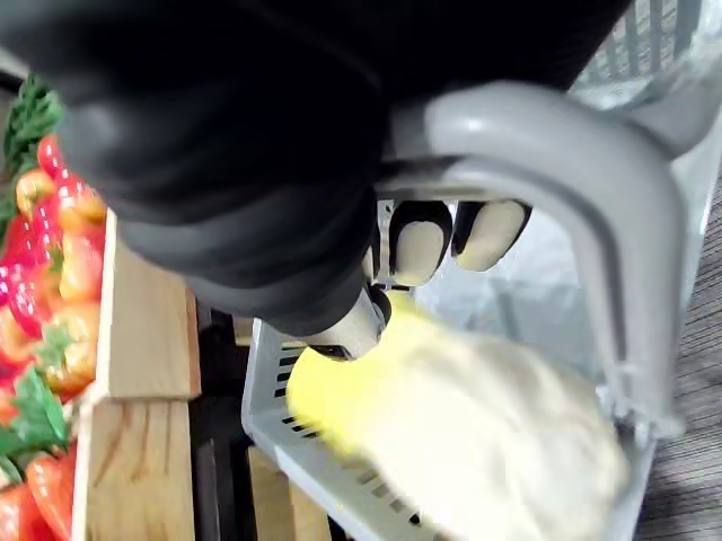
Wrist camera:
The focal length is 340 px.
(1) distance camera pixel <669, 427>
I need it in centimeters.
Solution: 9.2
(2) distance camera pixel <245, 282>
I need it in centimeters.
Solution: 6.2
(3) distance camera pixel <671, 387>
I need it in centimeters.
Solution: 7.8
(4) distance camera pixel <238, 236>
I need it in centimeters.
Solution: 5.3
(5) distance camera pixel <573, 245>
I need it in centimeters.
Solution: 6.2
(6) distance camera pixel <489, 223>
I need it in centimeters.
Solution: 10.1
